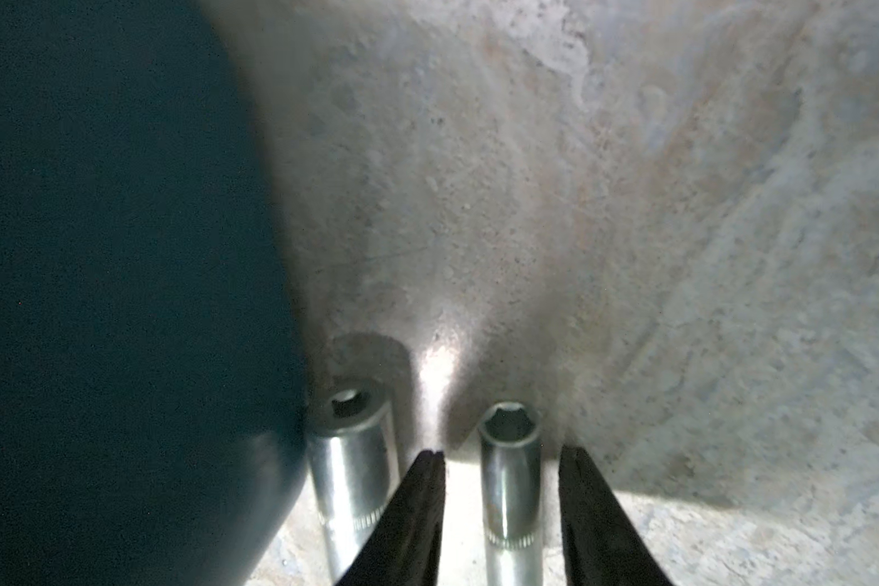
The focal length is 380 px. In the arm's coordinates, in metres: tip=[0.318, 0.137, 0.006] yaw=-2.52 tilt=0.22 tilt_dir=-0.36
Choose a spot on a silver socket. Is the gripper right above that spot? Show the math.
Silver socket: at (510, 456)
Going straight down, the gripper lands at: (497, 469)
Error right in the image ≈ 0.004 m
Error up in the image ≈ 0.014 m
Image right, in the arm's axes = (cos(yaw), sin(yaw)) = (cos(-2.52), sin(-2.52)) = (-0.813, -0.582)
Image up, in the arm's axes = (-sin(yaw), cos(yaw)) = (0.582, -0.813)
Move = error right * image right + error up * image up = 0.004 * (-0.813, -0.582) + 0.014 * (0.582, -0.813) = (0.005, -0.014) m
Goal = tip + move = (0.318, 0.137) + (0.005, -0.014) = (0.323, 0.123) m
Distance to move = sqrt(0.005^2 + (-0.014)^2) = 0.015 m
Lined up (within 0.02 m)? 0.015 < 0.02, so yes
